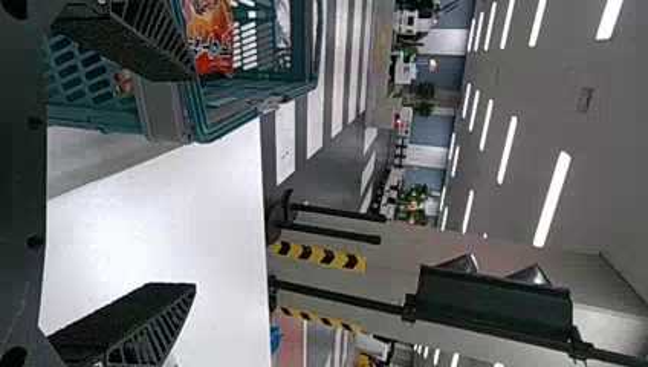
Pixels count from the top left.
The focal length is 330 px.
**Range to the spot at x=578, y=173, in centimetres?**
336.3 centimetres from the camera.

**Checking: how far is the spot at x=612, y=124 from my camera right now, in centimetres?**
About 291.2 centimetres.

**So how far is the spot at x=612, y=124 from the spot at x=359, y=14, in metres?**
I'd say 3.388 metres.

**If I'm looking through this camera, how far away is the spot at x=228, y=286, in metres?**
It's about 0.640 metres away.

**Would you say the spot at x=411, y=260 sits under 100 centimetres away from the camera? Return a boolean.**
false

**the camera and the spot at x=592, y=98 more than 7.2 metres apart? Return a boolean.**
false

